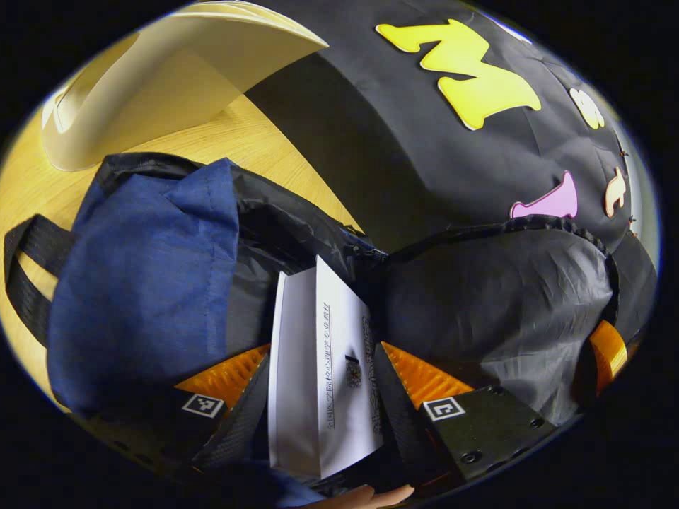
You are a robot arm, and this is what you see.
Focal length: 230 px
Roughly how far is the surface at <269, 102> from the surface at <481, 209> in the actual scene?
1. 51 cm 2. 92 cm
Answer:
1.
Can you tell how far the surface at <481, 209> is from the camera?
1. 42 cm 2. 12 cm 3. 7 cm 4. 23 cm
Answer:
1.
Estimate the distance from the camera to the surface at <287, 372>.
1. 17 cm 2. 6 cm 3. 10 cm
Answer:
3.
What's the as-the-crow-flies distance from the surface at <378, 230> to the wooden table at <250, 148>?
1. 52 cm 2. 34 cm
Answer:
2.
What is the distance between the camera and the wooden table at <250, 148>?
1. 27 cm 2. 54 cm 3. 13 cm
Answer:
1.
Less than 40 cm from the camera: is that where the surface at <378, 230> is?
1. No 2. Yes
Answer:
1.
